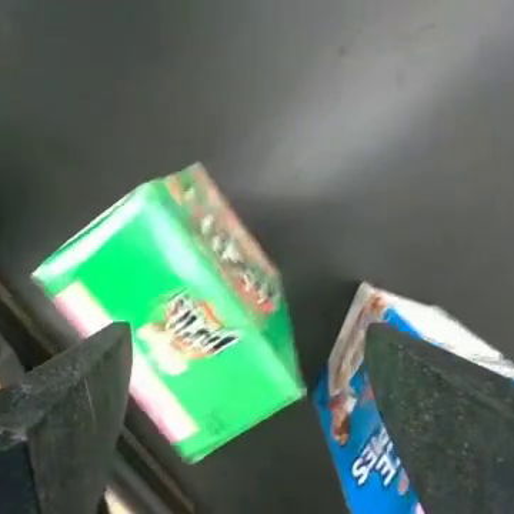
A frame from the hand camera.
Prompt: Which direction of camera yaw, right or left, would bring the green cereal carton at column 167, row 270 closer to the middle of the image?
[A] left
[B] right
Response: A

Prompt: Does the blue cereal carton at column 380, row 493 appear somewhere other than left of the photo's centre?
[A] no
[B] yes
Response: B

